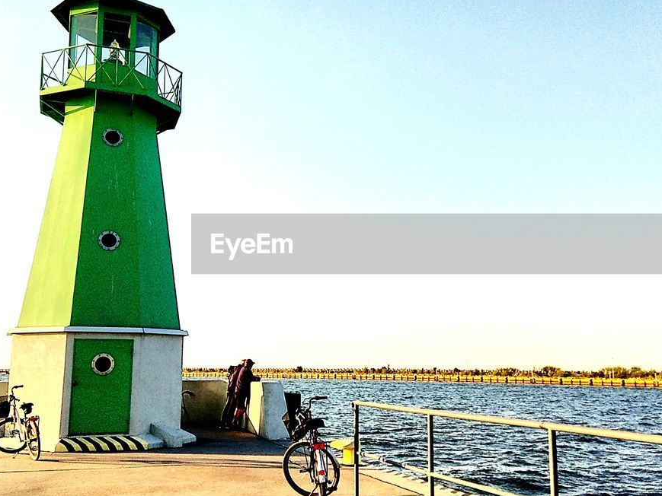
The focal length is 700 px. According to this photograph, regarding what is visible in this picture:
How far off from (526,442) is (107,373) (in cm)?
2394

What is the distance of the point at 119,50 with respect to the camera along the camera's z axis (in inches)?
640

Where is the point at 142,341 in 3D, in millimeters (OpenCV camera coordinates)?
(-3968, 1967, 14792)

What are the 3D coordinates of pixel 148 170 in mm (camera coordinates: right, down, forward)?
(-4266, -1822, 16341)

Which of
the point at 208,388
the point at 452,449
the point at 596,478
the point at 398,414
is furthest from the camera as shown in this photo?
the point at 398,414

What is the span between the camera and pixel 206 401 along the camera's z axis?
18.0 m

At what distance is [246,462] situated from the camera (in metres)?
11.8

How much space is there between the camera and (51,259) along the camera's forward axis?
1528 cm

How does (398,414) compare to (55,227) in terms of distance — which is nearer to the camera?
(55,227)

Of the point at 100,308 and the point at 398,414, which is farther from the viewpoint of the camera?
the point at 398,414

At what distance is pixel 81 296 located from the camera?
48.2 feet

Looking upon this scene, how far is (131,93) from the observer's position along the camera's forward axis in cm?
1584

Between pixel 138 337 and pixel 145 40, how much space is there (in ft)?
23.6

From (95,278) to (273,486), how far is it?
724 centimetres

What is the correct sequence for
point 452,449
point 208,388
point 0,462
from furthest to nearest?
point 452,449
point 208,388
point 0,462

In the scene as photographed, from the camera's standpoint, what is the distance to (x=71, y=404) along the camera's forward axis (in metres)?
14.1

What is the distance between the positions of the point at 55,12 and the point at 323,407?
40.9 meters

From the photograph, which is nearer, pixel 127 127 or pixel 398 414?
pixel 127 127

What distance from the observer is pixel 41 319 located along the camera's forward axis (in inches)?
584

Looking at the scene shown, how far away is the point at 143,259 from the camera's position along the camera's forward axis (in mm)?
15572

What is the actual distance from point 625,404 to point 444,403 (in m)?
20.8

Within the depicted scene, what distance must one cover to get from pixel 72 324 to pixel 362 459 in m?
6.62

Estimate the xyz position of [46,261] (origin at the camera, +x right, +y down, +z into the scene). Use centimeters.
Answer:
(-622, 29, 1536)
